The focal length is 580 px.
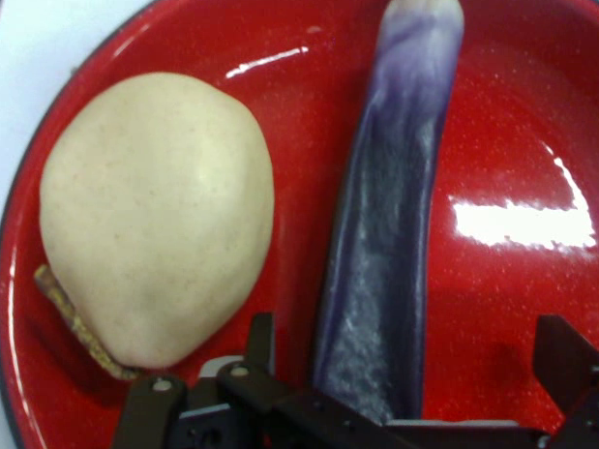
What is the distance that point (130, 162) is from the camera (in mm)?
170

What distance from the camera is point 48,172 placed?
180 mm

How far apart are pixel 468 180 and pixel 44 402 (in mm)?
169

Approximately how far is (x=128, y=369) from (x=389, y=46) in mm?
138

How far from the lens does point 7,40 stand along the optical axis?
262mm

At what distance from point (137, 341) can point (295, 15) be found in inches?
5.50

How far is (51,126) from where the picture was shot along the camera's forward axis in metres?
0.21

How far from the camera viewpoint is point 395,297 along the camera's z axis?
0.18 meters

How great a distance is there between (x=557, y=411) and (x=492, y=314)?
0.127 ft

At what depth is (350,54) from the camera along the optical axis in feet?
0.79

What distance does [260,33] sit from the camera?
236 millimetres

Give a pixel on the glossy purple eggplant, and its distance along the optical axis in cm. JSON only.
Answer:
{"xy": [390, 236], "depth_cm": 18.3}

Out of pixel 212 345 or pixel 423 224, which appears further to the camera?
pixel 212 345

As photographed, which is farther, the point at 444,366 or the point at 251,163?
the point at 444,366

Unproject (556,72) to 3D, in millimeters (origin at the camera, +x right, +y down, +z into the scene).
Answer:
(97, -58, 223)

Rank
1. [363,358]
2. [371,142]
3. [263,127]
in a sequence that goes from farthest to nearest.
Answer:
1. [263,127]
2. [371,142]
3. [363,358]

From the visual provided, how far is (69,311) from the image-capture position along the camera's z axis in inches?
6.95

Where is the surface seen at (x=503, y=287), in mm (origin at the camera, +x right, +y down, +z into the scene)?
(75, 23, 216)
